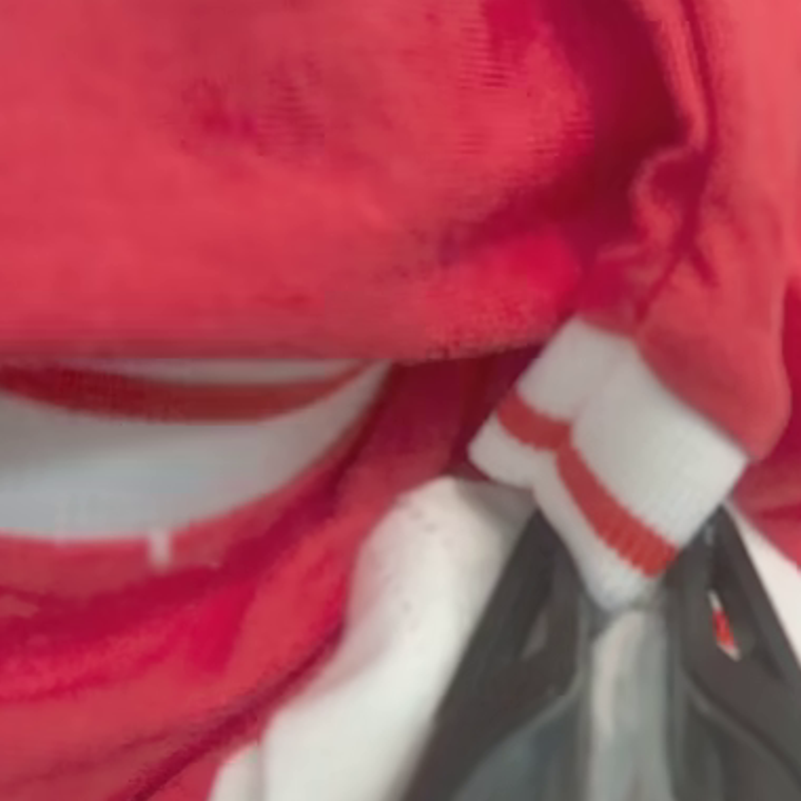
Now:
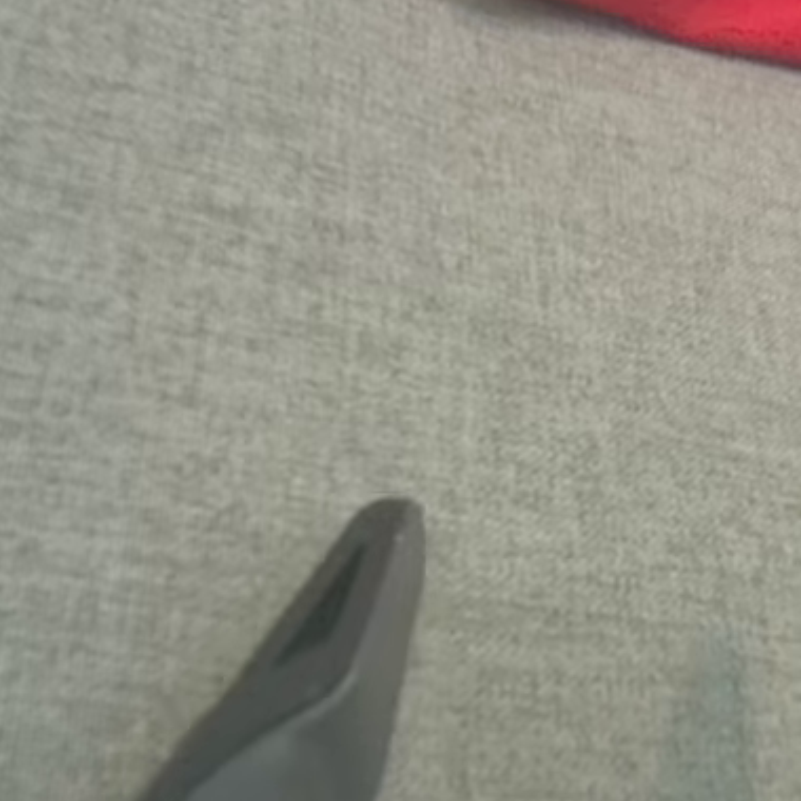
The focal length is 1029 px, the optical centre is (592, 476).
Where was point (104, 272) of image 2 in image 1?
out of view
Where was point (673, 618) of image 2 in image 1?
out of view
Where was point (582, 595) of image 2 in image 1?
out of view
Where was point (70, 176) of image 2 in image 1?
out of view
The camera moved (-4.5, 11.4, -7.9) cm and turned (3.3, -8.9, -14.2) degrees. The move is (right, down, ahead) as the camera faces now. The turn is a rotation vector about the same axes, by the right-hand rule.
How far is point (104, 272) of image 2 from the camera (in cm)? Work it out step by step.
In image 1: out of view, so can't triangulate
Depth by eye ~ 10.6 cm
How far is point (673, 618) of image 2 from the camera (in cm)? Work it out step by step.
In image 1: out of view, so can't triangulate
Depth by eye ~ 11.7 cm
